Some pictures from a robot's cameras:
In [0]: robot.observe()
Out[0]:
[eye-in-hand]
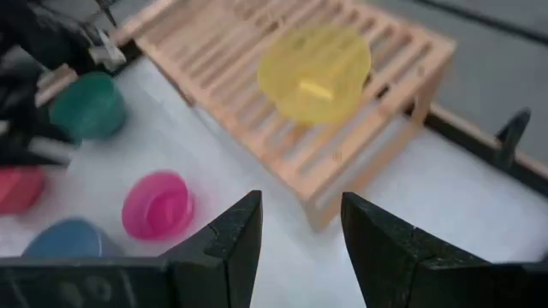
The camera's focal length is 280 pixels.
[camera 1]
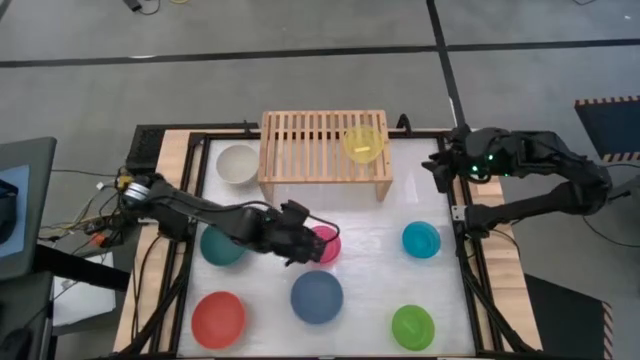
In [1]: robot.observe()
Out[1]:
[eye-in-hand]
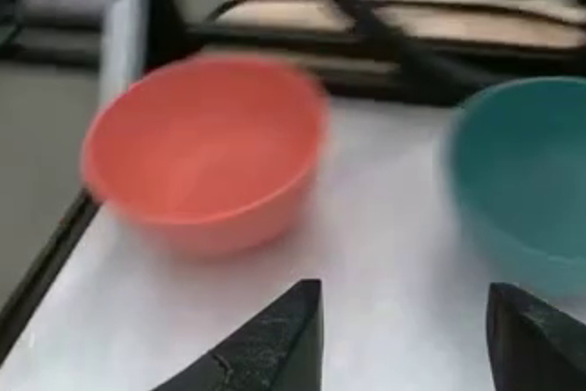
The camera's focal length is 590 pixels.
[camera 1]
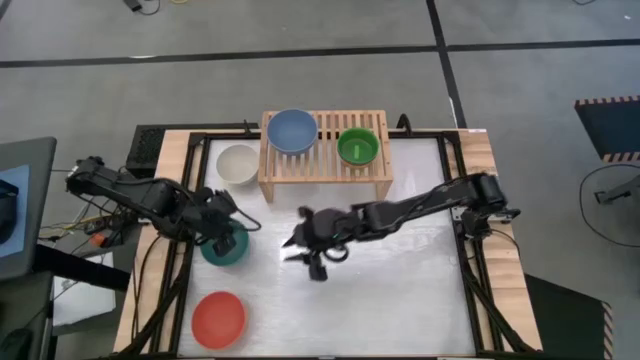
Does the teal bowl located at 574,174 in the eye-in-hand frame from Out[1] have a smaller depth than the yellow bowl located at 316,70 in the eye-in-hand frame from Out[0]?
no
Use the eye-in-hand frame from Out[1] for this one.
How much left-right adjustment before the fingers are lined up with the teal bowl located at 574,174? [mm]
right by 139 mm
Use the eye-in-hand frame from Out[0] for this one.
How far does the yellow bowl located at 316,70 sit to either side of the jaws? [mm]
right by 32 mm
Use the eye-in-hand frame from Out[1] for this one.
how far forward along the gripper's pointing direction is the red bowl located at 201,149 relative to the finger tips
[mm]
326 mm
